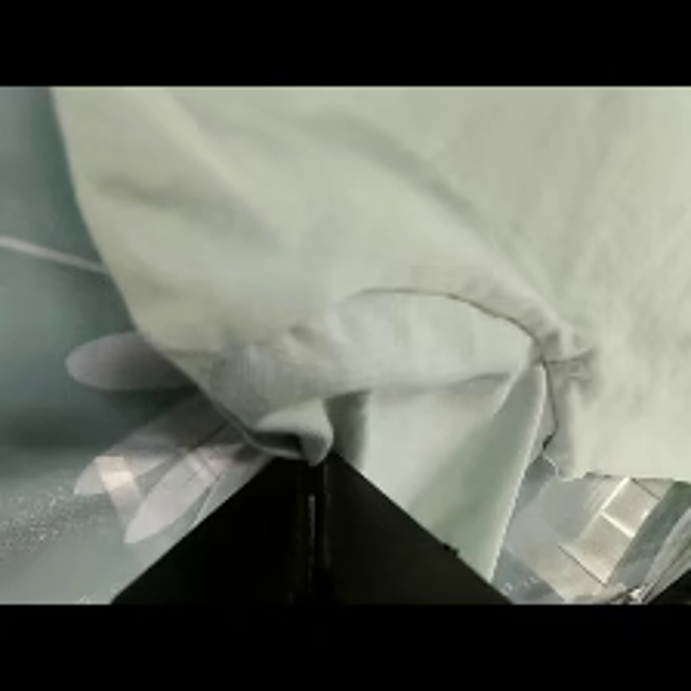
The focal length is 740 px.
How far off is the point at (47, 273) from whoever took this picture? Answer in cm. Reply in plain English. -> The camera is 10 cm from the point at (47, 273).
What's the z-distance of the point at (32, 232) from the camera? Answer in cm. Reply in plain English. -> Depth: 10 cm.
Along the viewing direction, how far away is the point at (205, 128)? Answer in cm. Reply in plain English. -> Around 10 cm.
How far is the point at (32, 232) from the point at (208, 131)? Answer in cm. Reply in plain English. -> I'd say 3 cm.
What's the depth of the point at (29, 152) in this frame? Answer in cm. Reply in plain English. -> Roughly 9 cm.
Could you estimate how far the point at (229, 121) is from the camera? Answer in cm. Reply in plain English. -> Roughly 11 cm from the viewpoint.
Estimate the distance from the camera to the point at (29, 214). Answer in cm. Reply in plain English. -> Maybe 9 cm.
